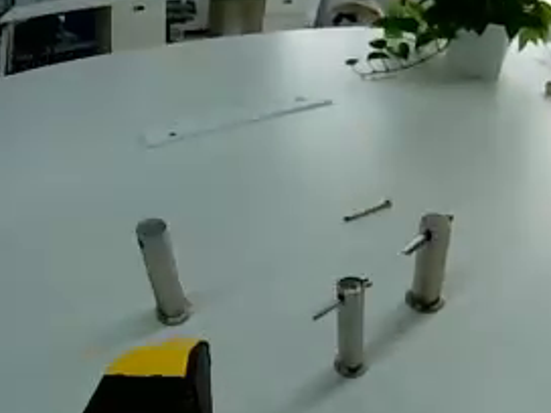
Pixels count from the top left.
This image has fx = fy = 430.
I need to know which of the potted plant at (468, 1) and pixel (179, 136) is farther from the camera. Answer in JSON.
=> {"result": "potted plant at (468, 1)"}
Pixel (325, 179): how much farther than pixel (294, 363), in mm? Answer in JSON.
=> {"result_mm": 187}
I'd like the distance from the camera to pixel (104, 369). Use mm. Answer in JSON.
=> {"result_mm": 236}
